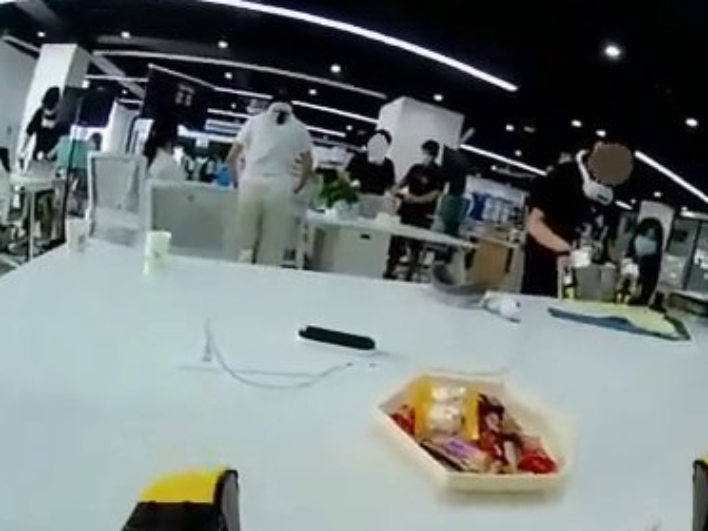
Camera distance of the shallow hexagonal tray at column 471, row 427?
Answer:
0.37 metres
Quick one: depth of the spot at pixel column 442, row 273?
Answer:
1.07 metres
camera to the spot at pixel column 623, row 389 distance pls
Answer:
0.55 metres
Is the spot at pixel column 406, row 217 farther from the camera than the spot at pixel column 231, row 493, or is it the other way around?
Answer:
The spot at pixel column 406, row 217
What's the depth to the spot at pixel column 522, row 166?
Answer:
5.41 metres
